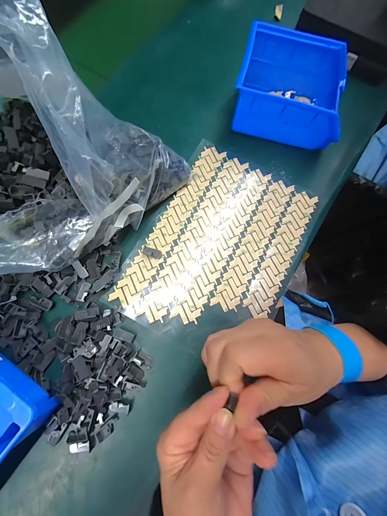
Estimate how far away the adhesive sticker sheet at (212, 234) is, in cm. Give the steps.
Opposite edges: (235, 157), (150, 325)
Actual size ≈ 22.8 cm
Apparent size = √((235 − 150)² + (325 − 157)²) = 188 px
Focal length ≈ 240 px
Depth = focal length × actual size ÷ apparent size = 240 × 22.8 ÷ 188 = 29.1 cm
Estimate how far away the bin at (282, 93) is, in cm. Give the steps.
Opposite edges: (307, 33), (280, 142)
Actual size ≈ 14.5 cm
Apparent size = √((307 − 280)² + (142 − 33)²) = 112 px
Depth = focal length × actual size ÷ apparent size = 240 × 14.5 ÷ 112 = 31.1 cm
